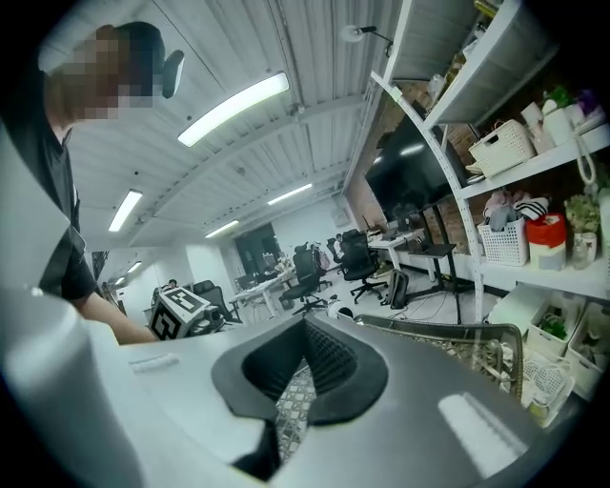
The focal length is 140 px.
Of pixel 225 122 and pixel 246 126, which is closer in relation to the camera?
pixel 225 122

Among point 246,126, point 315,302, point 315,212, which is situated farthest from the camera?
point 315,212

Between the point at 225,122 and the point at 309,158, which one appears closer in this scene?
the point at 225,122

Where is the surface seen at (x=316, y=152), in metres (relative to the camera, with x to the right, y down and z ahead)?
(0.248, -1.955, 2.729)

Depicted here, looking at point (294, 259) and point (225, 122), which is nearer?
point (225, 122)

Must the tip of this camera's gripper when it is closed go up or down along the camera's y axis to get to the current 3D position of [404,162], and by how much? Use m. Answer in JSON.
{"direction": "up", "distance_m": 0.785}

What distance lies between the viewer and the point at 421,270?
1.982 metres

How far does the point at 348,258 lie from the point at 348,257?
1.7 cm

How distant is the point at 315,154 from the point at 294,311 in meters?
3.272

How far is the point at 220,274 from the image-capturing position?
4.013 meters

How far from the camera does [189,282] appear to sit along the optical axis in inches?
125.72

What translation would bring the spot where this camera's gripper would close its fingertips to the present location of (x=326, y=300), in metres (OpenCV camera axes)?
(0.409, 1.003, 2.498)

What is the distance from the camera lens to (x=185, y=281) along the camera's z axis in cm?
319.3

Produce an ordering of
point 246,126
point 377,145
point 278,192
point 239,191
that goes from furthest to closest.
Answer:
point 278,192
point 239,191
point 246,126
point 377,145

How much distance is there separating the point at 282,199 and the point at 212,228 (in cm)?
232.3

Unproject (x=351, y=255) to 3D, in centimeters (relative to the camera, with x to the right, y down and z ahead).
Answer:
(80.9, 19.0, 245.1)

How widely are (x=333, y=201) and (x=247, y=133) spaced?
3.178m

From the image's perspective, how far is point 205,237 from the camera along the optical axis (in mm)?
3902

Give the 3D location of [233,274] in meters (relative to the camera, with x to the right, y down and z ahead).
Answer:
(-2.242, 0.911, 4.204)

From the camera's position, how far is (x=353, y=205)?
13.575 feet

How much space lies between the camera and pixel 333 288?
314.8 centimetres

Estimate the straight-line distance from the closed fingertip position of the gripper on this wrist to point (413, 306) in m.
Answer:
1.878

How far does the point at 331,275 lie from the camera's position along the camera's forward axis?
4.302 metres

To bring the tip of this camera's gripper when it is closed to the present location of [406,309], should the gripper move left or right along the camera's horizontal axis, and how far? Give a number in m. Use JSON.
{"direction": "right", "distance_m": 1.177}

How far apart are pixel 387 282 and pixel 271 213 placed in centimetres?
359.8

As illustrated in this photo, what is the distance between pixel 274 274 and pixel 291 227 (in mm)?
1957

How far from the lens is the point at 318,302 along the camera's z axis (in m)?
2.440
